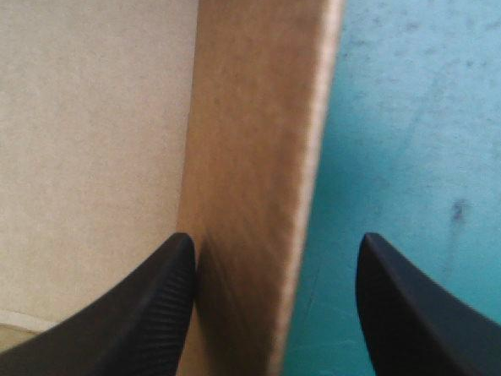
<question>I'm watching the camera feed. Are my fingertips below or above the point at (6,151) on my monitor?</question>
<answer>below</answer>
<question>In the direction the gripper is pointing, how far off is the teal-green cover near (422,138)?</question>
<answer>0.06 metres</answer>
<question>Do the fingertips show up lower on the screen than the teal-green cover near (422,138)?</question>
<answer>yes</answer>
